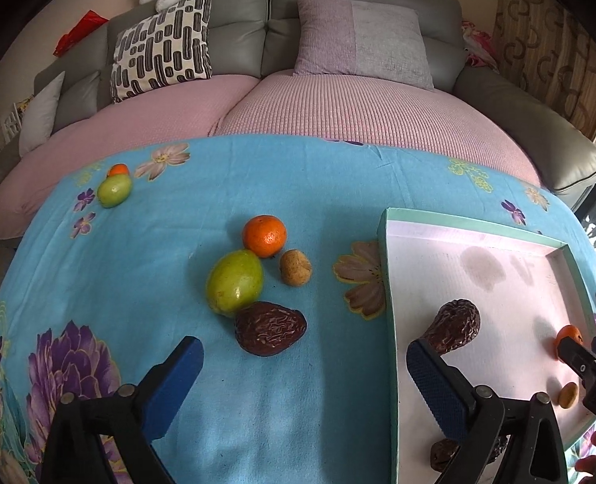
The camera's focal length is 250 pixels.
Q1. Is pixel (421, 348) more distant from the camera than 6.3 cm?
A1. yes

Q2. Is pixel (473, 158) more distant from the camera than 63 cm?
A2. no

Q3. Is pixel (376, 432) more distant from the camera than 30 cm?
A3. no

Q4. Is pixel (413, 178) more distant from the camera than 60 cm?
A4. no

Q5. Is pixel (247, 435) more distant from the camera than 20 cm?
A5. no

Q6. Is pixel (195, 383) more distant from the camera than 7 cm?
A6. yes

Q7. what depth is pixel (452, 235) at
A7. That's 19.7 cm.

Q8. What's the spatial distance between pixel (473, 158) and pixel (421, 348)?
A8. About 41.5 cm.

